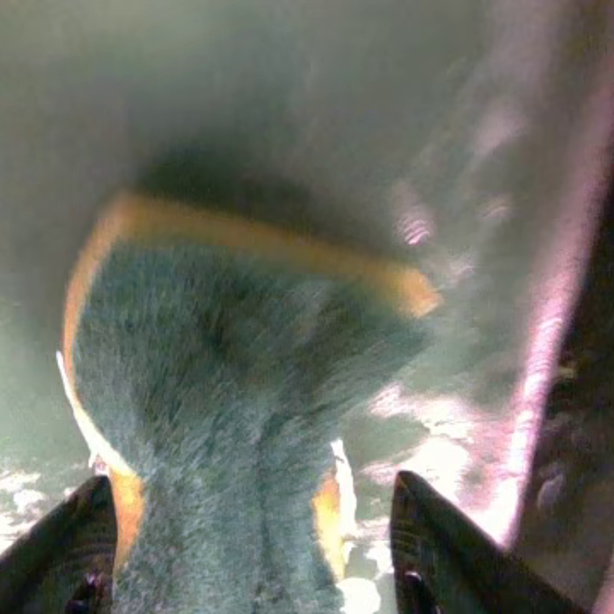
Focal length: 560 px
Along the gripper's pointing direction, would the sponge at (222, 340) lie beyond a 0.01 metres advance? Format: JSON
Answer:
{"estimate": true}
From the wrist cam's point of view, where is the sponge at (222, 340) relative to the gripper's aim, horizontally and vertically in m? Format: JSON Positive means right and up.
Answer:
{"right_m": -0.006, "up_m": 0.019}
